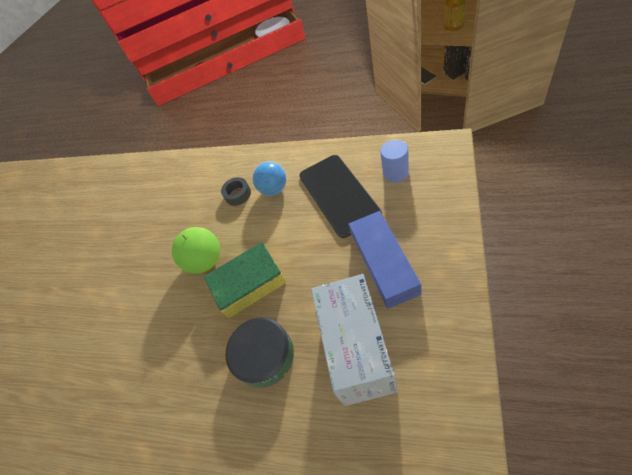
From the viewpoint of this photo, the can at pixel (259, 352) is 51.4 cm away.
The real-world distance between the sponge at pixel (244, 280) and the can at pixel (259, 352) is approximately 11.1 cm.
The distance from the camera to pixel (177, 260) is 60.2 cm.
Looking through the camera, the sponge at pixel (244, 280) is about 57.8 cm away.
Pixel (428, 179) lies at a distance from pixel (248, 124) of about 133.5 cm.
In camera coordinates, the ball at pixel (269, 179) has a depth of 65.5 cm.
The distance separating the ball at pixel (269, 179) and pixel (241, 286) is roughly 18.5 cm.
